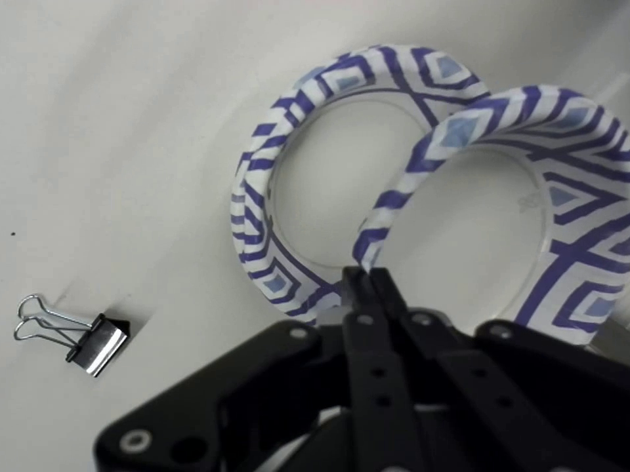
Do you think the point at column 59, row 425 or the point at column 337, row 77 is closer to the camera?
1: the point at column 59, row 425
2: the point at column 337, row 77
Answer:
2: the point at column 337, row 77
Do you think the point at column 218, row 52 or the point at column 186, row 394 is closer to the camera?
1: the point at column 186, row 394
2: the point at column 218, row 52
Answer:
1: the point at column 186, row 394
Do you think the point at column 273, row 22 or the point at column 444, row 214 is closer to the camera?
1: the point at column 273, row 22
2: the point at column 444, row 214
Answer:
1: the point at column 273, row 22
